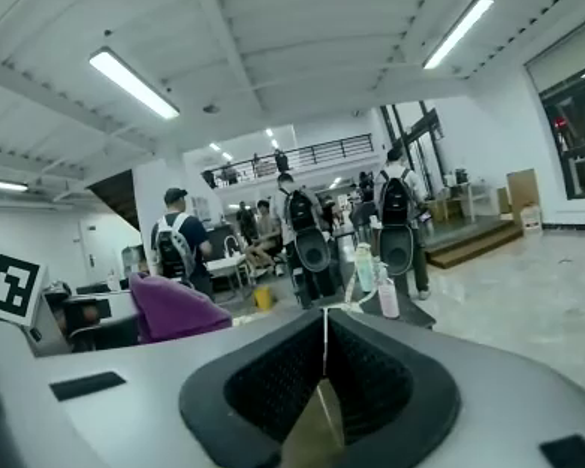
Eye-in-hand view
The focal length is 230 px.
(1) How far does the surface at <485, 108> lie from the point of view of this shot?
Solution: 2.63 m
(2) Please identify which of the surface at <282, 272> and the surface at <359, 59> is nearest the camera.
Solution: the surface at <359, 59>
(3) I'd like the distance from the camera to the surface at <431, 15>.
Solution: 1.36 m
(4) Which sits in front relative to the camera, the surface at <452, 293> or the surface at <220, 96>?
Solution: the surface at <452, 293>
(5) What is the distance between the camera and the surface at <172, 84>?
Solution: 2.04 m
